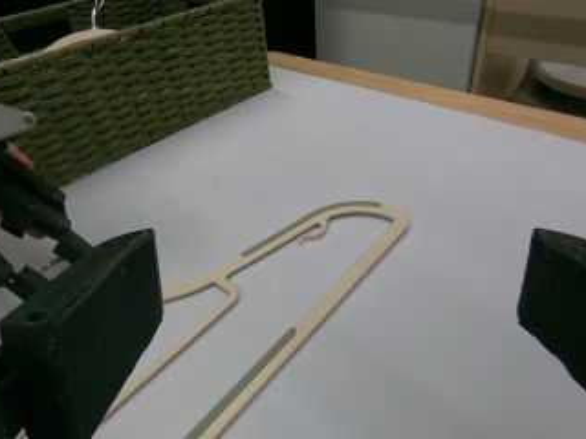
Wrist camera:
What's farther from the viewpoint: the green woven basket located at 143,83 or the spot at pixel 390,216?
The green woven basket located at 143,83, I'd say.
